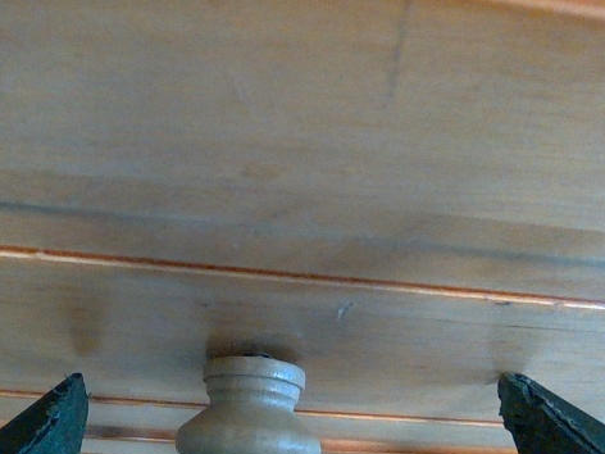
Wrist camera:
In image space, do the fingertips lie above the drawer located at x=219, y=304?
no
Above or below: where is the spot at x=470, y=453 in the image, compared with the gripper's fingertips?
below
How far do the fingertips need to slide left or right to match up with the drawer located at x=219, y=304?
left: 1.2 cm
